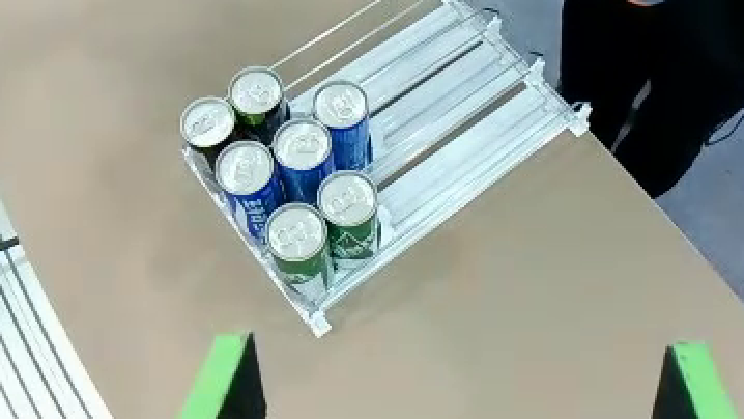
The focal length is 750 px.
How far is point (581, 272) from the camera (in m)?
0.762
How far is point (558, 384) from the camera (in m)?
0.707
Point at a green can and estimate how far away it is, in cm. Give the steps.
Location: (349, 196)
Opposite edges: (325, 221), (377, 217)
Span in the image = √((377 − 325)² + (221 − 217)²) = 52 px
Real span ≈ 4.4 cm
Distance = focal length × real span / span in the image = 750 × 4.4 / 52 = 63.5 cm
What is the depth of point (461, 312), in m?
0.733
